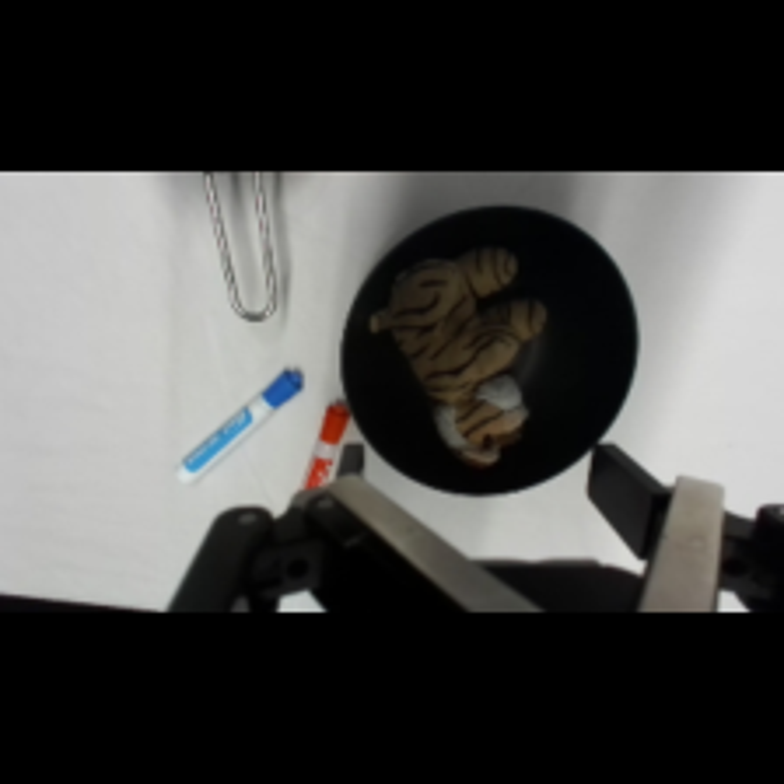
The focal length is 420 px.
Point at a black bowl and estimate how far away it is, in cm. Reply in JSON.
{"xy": [575, 379], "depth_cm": 29.2}
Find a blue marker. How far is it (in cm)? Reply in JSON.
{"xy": [260, 411], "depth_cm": 31.3}
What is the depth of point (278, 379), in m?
0.313
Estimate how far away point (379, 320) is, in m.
0.270
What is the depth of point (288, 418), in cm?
32.9
